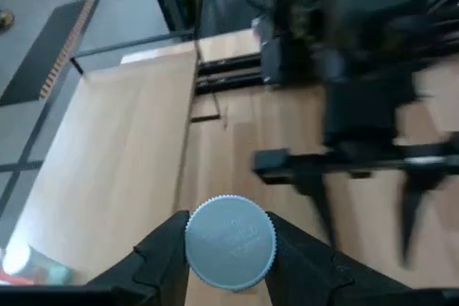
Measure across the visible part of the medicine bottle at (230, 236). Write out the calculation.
Actual size ≈ 2.6 cm
Opposite edges: (230, 194), (230, 290)
Apparent size = 290 - 194 = 96 px
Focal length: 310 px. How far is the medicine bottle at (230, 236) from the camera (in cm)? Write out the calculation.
Distance from the camera = focal length * actual size / apparent size = 310 * 2.6 / 96 = 8.4 cm
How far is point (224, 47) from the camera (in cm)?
65.5
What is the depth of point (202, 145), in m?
0.540
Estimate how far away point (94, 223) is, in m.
0.328
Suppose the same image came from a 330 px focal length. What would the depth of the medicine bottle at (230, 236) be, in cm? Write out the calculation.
Distance from the camera = focal length * actual size / apparent size = 330 * 2.6 / 96 = 8.9 cm
